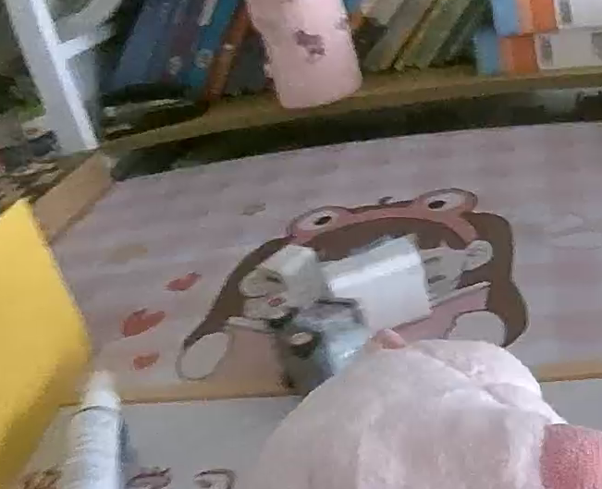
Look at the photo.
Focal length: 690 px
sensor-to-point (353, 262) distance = 37.3 cm
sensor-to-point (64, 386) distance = 42.3 cm
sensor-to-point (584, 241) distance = 41.4 cm
